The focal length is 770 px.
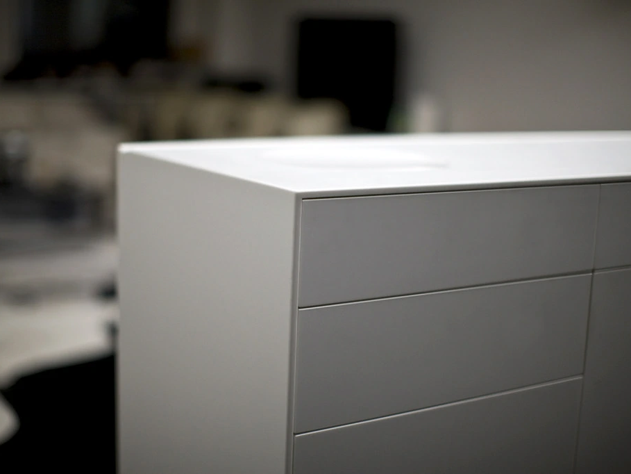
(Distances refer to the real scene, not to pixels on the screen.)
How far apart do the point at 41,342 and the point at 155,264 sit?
209 cm

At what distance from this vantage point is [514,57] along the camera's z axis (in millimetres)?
5129

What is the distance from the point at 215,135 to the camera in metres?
6.54

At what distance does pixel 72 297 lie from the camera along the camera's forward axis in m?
4.33

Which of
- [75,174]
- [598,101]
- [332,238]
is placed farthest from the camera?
[75,174]

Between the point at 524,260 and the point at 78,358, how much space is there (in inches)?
94.6

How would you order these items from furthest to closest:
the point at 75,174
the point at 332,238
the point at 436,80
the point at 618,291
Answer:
the point at 75,174 → the point at 436,80 → the point at 618,291 → the point at 332,238

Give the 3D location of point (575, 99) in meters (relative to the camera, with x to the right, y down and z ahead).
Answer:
(1.58, -0.84, 4.71)

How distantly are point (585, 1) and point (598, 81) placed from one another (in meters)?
0.50

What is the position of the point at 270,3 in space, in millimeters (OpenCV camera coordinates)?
(-462, -2385, 7903)

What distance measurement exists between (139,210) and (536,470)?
1.10m

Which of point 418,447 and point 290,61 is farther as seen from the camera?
point 290,61

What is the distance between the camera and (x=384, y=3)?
20.4 feet

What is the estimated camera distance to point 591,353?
1.81 metres

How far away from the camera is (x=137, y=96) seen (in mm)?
7774

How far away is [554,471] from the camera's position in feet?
5.92

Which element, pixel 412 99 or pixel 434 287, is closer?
pixel 434 287

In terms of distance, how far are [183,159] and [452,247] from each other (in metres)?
0.63

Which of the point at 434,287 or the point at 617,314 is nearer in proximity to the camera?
the point at 434,287

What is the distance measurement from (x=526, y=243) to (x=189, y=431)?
32.7 inches

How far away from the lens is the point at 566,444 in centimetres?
181

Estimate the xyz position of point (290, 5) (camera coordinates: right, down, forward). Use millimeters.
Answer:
(-244, -2249, 7524)

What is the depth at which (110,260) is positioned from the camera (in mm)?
5137
